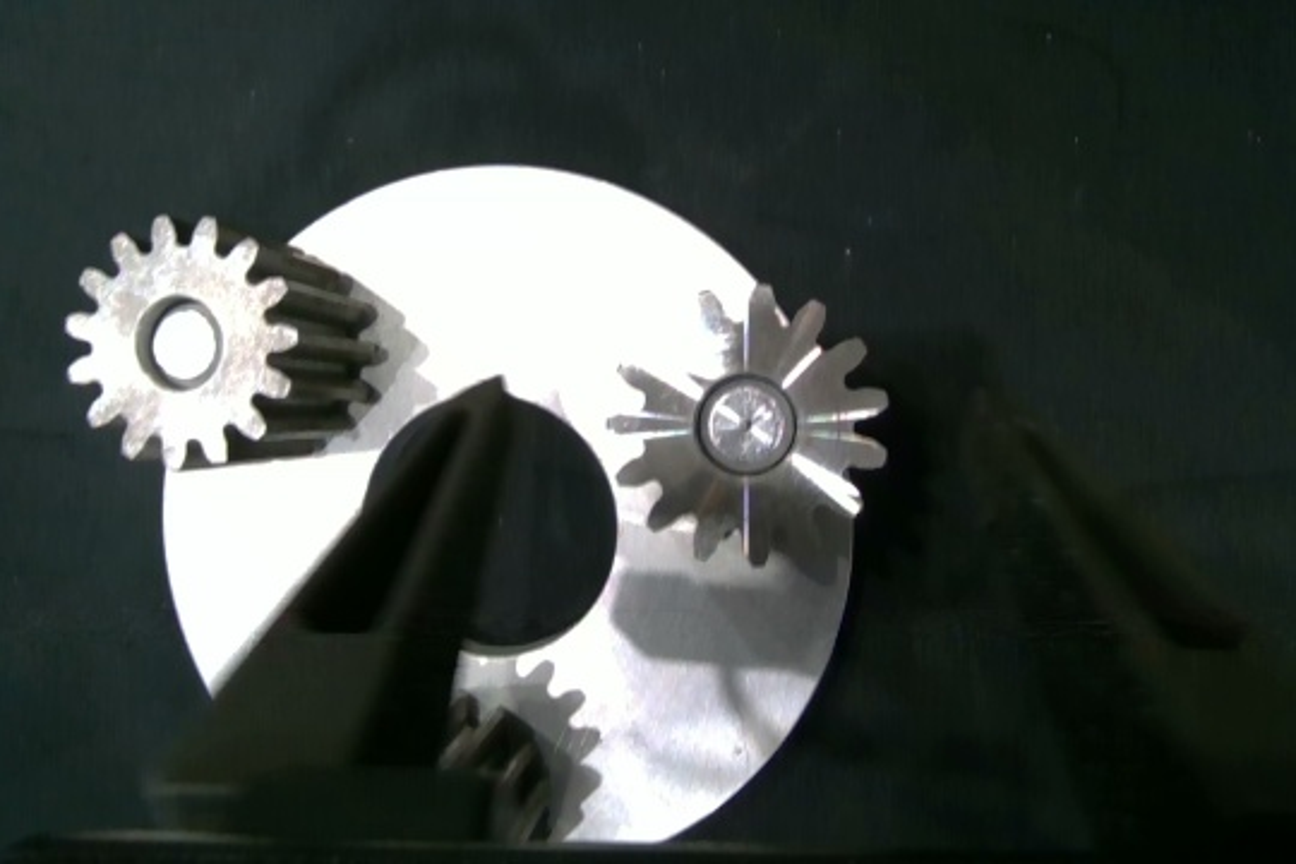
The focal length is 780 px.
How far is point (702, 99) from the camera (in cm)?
15.1
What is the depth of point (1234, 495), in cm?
14.2
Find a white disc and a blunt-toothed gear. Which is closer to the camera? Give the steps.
White disc: at (524, 265), depth ≈ 14.7 cm
Blunt-toothed gear: at (226, 358), depth ≈ 12.7 cm
Comparison: 12.7 < 14.7
Closer: blunt-toothed gear
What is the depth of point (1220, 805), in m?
0.064
